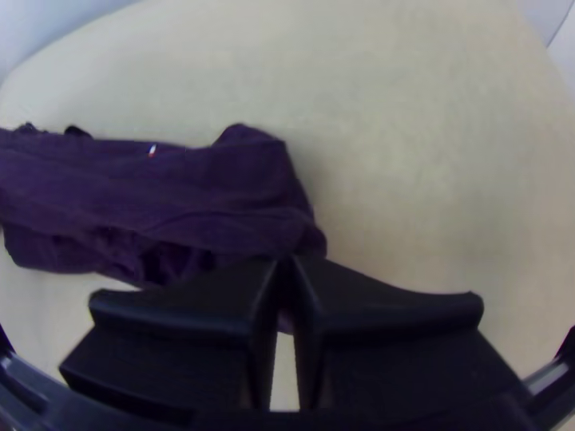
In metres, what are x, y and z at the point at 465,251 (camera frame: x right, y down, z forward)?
(0.129, 0.030, 0.169)

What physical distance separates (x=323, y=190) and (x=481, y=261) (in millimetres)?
133

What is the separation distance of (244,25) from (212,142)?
6.16 inches

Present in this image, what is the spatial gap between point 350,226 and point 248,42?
0.693 feet

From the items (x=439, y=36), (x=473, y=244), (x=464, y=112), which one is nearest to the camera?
(x=473, y=244)

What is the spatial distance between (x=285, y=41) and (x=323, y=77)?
0.064 m

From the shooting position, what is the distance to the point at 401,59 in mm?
214

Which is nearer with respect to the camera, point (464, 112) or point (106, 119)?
point (464, 112)

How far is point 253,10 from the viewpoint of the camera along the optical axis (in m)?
0.257

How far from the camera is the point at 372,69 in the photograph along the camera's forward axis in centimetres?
21.4

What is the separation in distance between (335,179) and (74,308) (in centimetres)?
26.8

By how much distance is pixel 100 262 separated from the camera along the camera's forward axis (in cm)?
18.1

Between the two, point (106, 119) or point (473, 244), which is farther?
point (106, 119)

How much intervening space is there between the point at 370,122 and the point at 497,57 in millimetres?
198

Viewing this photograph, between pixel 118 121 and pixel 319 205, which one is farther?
pixel 118 121

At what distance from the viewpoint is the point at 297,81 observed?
0.220 metres

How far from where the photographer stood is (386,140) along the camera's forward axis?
197 millimetres

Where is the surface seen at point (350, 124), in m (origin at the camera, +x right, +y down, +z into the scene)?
(0.050, -0.071, 0.204)

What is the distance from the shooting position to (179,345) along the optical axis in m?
0.040

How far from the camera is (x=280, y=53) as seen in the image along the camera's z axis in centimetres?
23.1

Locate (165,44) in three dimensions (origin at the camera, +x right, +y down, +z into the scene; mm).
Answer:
(-151, -204, 262)

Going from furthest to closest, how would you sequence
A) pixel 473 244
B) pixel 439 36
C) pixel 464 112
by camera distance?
pixel 439 36 > pixel 464 112 > pixel 473 244

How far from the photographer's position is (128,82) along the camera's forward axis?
252mm
